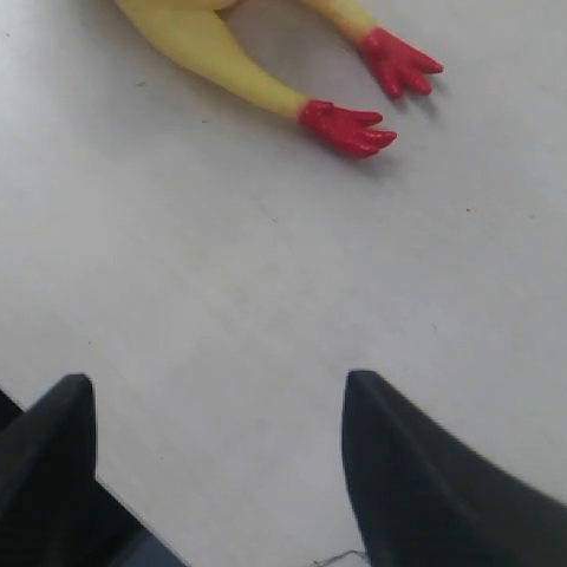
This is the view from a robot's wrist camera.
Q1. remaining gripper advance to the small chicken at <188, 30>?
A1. 20.9 centimeters from the fingertips.

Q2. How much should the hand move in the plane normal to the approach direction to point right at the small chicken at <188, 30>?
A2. It's 1.2 centimeters to the left and 7.7 centimeters up.

